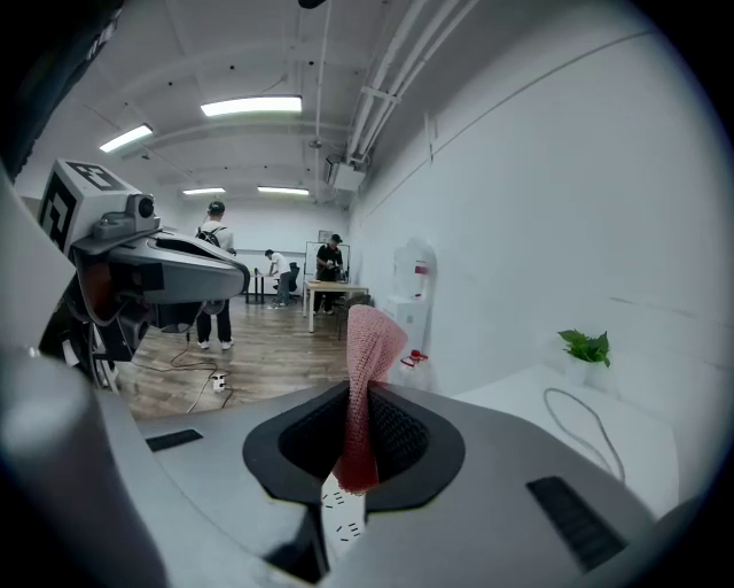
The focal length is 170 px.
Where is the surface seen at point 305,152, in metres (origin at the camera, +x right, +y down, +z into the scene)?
(-1.221, -2.952, 2.864)

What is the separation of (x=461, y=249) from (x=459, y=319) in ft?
1.494

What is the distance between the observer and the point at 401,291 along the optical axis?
53.96 inches

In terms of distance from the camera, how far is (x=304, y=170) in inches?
138.79

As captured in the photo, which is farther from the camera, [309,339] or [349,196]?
[349,196]

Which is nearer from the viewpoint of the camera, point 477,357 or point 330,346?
point 477,357

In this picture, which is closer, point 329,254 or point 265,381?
point 265,381

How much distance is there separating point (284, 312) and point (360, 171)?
3262mm

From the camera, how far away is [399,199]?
1.907m

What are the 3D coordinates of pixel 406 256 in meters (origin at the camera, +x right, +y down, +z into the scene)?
(0.322, -0.303, 1.306)

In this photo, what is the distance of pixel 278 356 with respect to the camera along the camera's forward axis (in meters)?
1.871

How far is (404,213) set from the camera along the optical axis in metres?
1.812

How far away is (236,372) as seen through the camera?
1.400 m

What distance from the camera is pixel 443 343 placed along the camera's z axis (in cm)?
116.7

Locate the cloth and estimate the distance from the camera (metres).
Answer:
(365, 378), 0.100 metres

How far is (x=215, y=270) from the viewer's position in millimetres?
98

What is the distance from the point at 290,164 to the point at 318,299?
322.3 cm

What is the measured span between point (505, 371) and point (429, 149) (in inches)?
72.20
